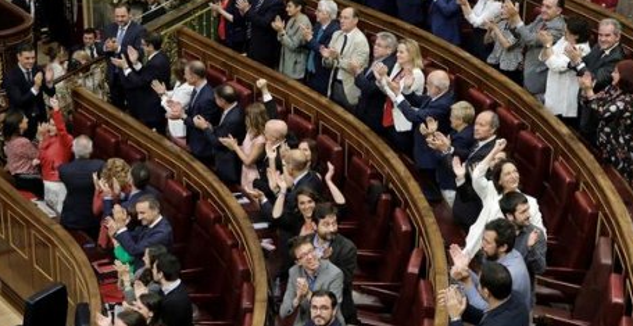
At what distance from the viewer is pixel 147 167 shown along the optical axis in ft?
17.8

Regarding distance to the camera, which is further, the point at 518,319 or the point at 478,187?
the point at 478,187

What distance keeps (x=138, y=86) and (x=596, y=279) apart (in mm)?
3176

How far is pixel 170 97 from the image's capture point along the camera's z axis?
6.09 metres

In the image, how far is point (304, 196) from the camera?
4521 mm

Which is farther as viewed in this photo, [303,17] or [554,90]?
[303,17]

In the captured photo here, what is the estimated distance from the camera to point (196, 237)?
5.29 metres

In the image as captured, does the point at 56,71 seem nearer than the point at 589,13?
No

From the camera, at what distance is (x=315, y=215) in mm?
4290

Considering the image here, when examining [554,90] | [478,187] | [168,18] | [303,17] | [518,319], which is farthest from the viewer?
[168,18]

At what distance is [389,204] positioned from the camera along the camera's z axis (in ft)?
16.2

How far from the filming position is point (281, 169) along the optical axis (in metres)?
5.18

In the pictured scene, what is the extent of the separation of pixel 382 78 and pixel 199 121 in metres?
0.95

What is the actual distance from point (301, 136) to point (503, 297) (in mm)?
2454

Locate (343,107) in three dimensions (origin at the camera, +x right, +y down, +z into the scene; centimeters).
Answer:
(14, -28, 611)

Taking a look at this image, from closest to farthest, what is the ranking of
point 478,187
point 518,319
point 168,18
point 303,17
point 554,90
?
point 518,319
point 478,187
point 554,90
point 303,17
point 168,18

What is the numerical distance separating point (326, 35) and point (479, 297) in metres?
2.60

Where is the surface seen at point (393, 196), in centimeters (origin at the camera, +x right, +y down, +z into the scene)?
(32, 14, 510)

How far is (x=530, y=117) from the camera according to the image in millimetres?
5228

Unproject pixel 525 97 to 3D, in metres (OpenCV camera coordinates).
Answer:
(0.91, -0.29, 5.30)

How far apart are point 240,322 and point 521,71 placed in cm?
220

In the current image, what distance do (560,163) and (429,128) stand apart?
55cm

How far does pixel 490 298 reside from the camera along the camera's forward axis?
3424 millimetres
